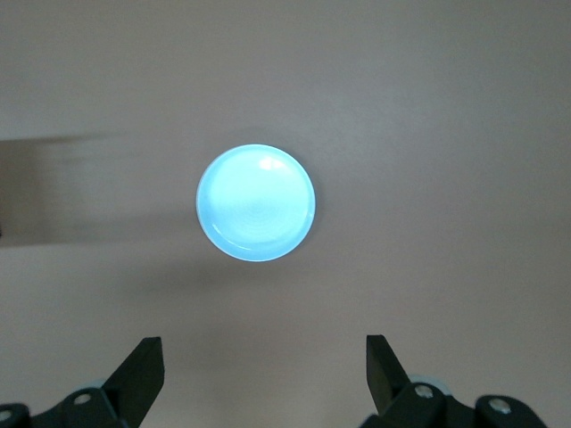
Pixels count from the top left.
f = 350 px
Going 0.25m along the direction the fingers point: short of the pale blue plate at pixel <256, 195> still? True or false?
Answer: True
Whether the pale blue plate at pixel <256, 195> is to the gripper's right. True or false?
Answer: False
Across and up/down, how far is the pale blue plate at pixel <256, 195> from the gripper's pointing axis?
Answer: 0.036m left, then 0.045m up
